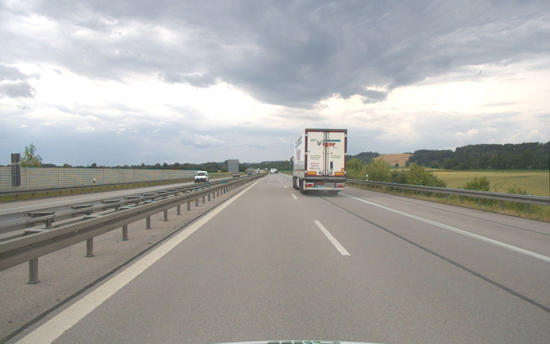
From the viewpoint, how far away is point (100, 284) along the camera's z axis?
6111 millimetres

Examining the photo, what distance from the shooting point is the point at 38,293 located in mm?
5720

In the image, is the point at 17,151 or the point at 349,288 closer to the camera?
the point at 349,288

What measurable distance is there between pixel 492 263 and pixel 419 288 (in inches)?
95.8

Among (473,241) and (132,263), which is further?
(473,241)

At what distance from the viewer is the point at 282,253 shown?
8.59m

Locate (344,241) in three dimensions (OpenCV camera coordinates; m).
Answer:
(1.42, 1.50, 10.08)

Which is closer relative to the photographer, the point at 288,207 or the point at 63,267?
the point at 63,267

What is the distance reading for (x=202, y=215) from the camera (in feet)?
50.7

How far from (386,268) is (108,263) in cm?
447

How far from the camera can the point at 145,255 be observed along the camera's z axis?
322 inches

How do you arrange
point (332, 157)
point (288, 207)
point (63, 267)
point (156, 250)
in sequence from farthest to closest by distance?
point (332, 157) → point (288, 207) → point (156, 250) → point (63, 267)

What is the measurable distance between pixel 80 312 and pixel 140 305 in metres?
0.63

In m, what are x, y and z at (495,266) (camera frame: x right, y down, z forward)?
(3.51, 1.51, 7.52)

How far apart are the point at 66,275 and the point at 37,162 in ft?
123

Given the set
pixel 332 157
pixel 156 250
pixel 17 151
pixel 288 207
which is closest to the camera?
pixel 156 250

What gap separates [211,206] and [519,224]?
37.5 ft

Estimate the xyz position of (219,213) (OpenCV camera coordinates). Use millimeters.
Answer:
(-2116, 1495, 16339)

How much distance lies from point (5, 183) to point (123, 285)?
31715 mm

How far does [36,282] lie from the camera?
626cm

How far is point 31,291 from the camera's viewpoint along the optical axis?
19.1 feet

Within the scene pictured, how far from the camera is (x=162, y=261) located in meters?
7.70

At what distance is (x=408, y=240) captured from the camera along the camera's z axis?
10.3 m
